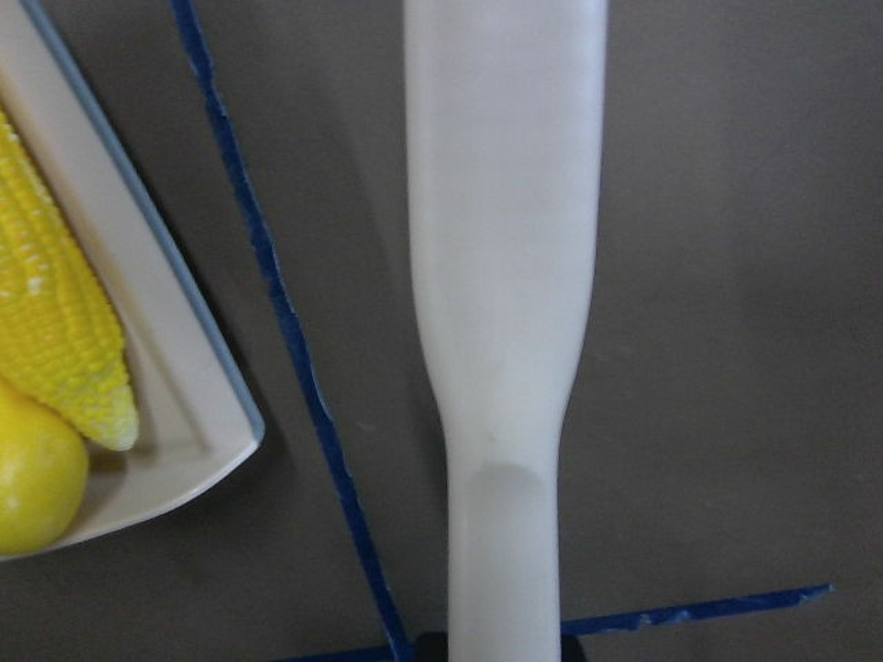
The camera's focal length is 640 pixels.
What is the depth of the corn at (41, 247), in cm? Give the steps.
Actual size ≈ 11.3 cm
Endpoints: (22, 144), (75, 426)
Size in pixels = √((75 − 22)² + (426 − 144)²) = 287 px
Distance = focal length × actual size ÷ size in pixels = 640 × 11.3 ÷ 287 = 25.2 cm
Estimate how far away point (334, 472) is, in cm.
31.4
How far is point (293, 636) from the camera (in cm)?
35.1
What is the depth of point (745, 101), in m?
0.243
